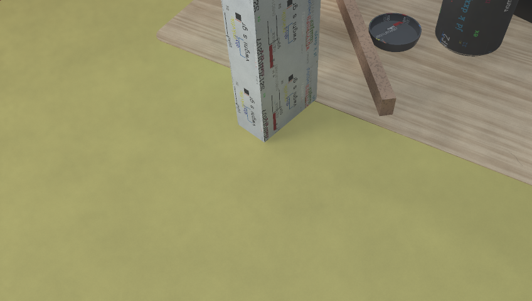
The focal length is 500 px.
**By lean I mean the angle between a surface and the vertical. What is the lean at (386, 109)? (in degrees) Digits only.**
0

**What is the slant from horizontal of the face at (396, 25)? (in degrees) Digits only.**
0

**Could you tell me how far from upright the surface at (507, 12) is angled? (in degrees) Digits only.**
1

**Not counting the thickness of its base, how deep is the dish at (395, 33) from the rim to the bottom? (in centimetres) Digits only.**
0.8

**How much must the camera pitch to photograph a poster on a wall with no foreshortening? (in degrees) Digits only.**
51

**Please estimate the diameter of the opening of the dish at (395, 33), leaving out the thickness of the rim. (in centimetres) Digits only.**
5.0

